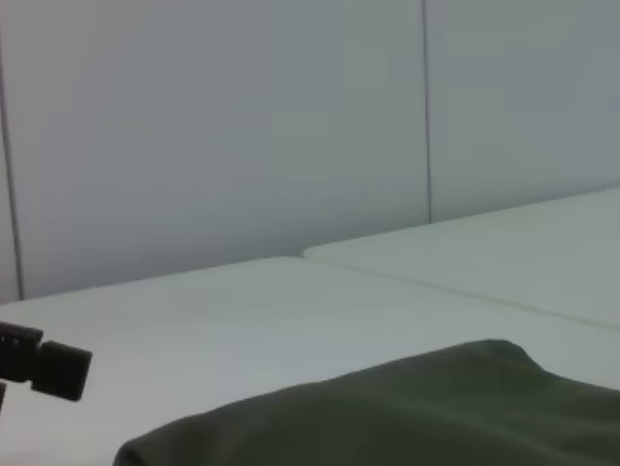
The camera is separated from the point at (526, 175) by 109.6 cm.
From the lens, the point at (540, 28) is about 107.2 cm away.
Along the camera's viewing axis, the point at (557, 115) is 110.3 cm out.
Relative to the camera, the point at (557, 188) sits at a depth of 112.0 cm.
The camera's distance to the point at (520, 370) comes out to 52.5 cm.
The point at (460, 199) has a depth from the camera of 105.5 cm.
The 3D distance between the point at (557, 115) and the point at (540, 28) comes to 9.2 cm.
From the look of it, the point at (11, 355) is 46.3 cm from the camera.
